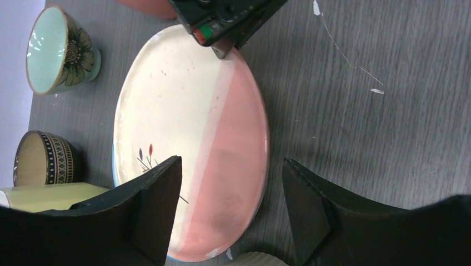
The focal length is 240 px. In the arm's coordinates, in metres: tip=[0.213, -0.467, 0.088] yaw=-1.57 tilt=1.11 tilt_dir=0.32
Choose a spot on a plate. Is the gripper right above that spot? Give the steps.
Plate: at (191, 116)
Spot straight below the gripper: (254, 164)
Gap right in the picture ≈ -0.066 m
Gap up in the picture ≈ 0.044 m
Picture right, in the arm's axes = (cos(yaw), sin(yaw)) = (cos(-1.57), sin(-1.57)) = (0.001, -1.000)
Picture up, in the arm's axes = (-sin(yaw), cos(yaw)) = (1.000, 0.001)
Move = gap right · picture right + gap up · picture up = -0.066 · (0.001, -1.000) + 0.044 · (1.000, 0.001) = (0.044, 0.066) m
Goal = tip + move = (0.213, -0.467) + (0.044, 0.066) = (0.257, -0.401) m
Length of the move = √(0.044² + 0.066²) = 0.079 m
Lined up (within 0.02 m)? 0.079 ≥ 0.02, so no
